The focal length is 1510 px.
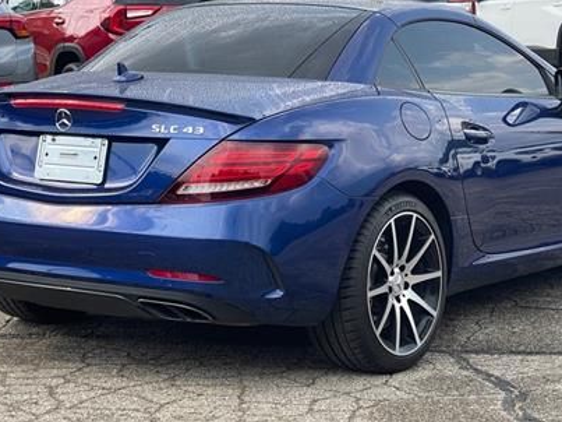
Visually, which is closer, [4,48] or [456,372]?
[456,372]

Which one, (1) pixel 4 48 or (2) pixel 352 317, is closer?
(2) pixel 352 317

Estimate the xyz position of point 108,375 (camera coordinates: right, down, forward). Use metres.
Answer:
(-0.65, 0.61, 5.66)

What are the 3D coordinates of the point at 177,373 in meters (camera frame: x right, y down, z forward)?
(-0.39, 0.61, 5.66)

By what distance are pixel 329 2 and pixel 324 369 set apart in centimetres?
166

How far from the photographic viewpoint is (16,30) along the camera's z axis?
454 inches

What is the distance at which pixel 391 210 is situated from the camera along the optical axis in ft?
18.1

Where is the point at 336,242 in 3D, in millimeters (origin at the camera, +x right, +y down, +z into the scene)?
(196, 110, 5282)

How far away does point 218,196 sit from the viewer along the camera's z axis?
5132 mm

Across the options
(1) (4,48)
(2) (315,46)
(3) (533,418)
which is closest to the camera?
(3) (533,418)

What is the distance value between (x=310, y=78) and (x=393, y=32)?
0.51 m

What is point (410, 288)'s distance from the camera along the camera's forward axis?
567cm

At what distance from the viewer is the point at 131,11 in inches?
539

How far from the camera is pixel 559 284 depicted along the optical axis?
7253mm

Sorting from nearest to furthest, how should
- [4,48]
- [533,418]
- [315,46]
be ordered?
1. [533,418]
2. [315,46]
3. [4,48]

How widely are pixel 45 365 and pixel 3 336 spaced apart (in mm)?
565

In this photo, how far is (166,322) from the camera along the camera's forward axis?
646cm

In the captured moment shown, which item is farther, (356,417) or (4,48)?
(4,48)

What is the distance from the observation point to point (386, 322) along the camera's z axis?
5.56 metres

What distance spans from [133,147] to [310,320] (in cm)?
87

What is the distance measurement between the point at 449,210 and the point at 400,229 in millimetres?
320

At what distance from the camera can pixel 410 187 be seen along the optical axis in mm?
5689

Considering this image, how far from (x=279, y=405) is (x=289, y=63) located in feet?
4.61
